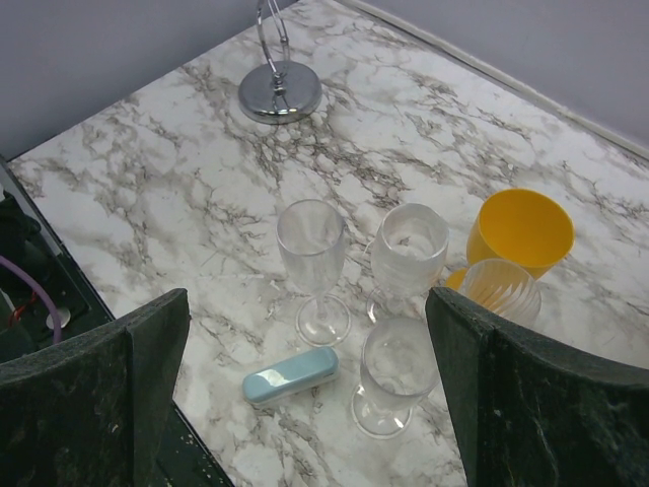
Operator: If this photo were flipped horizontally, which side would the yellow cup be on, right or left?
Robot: Left
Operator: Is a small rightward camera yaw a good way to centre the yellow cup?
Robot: Yes
